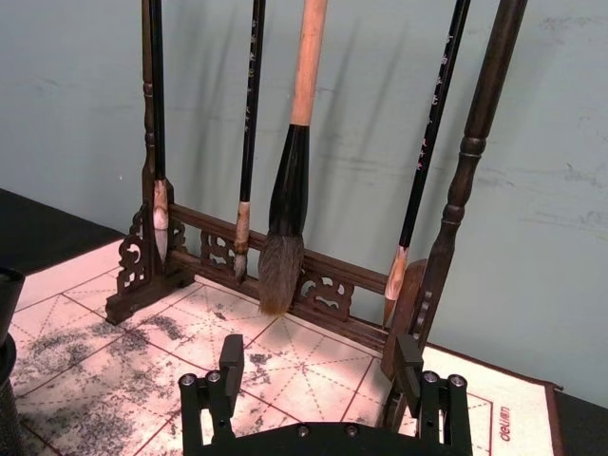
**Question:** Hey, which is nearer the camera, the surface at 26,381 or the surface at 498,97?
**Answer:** surface at 498,97

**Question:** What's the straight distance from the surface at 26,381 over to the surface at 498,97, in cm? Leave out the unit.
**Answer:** 37.1

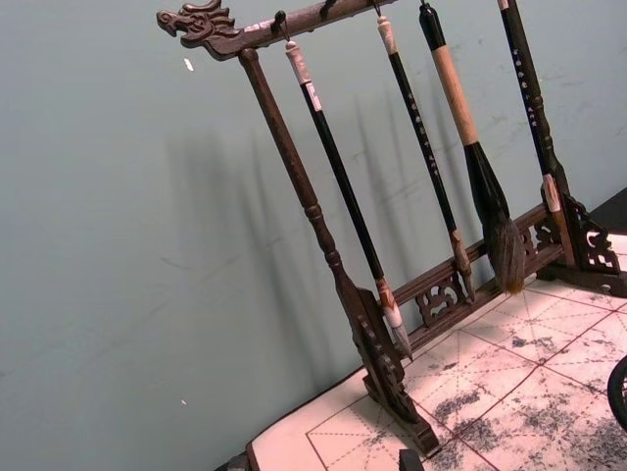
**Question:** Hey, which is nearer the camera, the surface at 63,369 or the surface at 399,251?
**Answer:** surface at 63,369

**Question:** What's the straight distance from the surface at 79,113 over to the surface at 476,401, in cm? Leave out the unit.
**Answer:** 37.9

